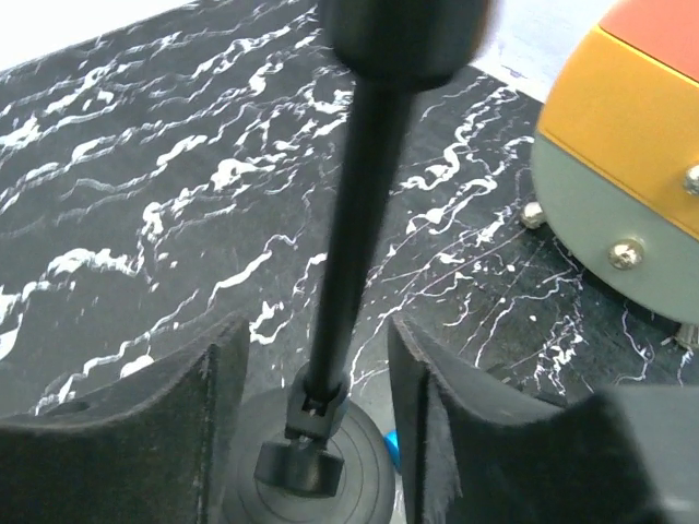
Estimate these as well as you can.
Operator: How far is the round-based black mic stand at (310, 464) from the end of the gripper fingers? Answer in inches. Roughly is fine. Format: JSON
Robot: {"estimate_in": 2}
